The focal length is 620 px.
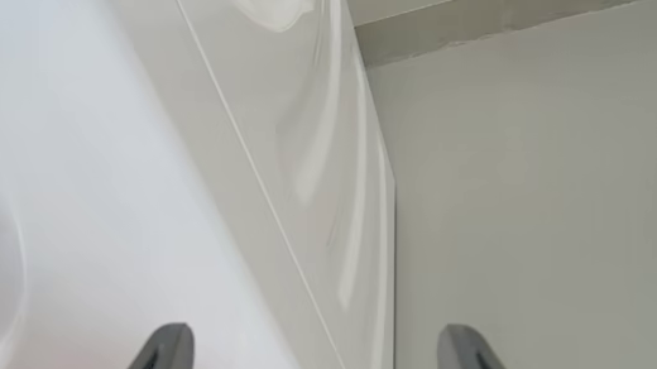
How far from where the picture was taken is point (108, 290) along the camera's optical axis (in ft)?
0.941

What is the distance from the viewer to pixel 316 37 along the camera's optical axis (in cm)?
48.4

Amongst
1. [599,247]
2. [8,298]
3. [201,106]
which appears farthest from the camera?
[599,247]

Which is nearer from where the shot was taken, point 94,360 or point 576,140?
point 94,360

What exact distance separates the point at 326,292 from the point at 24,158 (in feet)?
0.678

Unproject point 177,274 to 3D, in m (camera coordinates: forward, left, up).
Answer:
(0.277, 0.069, -0.042)

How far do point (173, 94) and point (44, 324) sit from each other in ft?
0.505

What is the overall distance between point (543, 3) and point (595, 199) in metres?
0.419

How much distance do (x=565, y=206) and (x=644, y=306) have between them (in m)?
0.156

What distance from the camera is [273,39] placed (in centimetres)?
37.5

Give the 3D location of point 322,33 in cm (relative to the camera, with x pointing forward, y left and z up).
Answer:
(51.4, 0.4, 12.1)

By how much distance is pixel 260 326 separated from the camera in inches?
11.66

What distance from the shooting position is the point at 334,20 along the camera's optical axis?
56.6 cm

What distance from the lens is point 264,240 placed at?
30.1cm

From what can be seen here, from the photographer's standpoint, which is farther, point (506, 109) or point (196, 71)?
point (506, 109)

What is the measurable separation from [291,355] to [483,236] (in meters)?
0.413

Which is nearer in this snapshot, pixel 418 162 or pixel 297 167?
pixel 297 167

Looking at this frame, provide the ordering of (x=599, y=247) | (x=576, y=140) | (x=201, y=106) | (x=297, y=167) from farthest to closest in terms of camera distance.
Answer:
(x=576, y=140) > (x=599, y=247) > (x=297, y=167) > (x=201, y=106)

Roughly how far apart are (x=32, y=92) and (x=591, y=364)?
48.4 cm

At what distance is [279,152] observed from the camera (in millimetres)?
347

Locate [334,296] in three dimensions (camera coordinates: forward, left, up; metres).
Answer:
(0.407, -0.004, -0.076)

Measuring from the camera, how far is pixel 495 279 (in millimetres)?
628

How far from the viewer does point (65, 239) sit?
0.269 metres
